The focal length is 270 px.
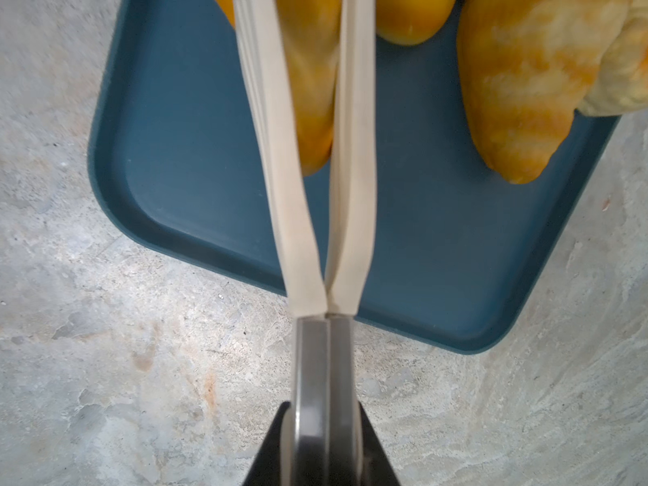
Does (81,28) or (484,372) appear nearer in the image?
(81,28)

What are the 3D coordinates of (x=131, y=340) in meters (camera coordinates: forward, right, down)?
(0.147, -0.108, 0.051)

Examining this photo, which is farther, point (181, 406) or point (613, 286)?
point (613, 286)

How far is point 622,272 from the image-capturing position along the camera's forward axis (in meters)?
0.238

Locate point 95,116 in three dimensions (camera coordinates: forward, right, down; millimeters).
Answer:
(117, -98, -50)

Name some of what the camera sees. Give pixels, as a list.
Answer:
- roll (315, 126)

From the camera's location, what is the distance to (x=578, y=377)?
0.250 metres

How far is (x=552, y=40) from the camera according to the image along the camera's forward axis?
129 millimetres

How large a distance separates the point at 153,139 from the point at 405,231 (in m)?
0.145

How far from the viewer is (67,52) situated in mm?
122

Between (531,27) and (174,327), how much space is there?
22.2 centimetres

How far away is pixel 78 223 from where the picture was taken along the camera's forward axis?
13.2cm

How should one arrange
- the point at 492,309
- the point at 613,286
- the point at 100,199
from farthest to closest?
the point at 613,286 → the point at 492,309 → the point at 100,199

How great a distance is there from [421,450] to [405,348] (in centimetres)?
9.3

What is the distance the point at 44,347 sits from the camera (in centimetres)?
13.6

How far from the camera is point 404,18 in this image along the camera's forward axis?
0.130m

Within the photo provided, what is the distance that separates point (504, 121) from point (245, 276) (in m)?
0.154

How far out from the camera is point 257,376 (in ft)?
0.556
